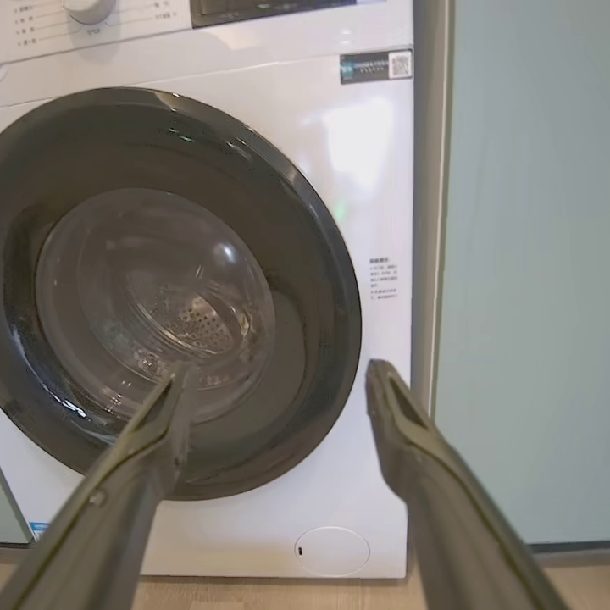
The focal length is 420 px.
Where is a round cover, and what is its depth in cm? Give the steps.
Position in the image: (331, 551)
Edges: (296, 551), (369, 551)
Size in the image = 369 - 296 = 73 px
Actual size ≈ 10.9 cm
Depth = focal length × actual size / size in the image = 420 × 10.9 / 73 = 62.7 cm
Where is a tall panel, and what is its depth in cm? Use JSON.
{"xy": [585, 253], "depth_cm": 46.3}
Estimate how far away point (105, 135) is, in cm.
42.0
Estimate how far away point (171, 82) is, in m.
0.417
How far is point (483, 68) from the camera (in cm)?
40.8
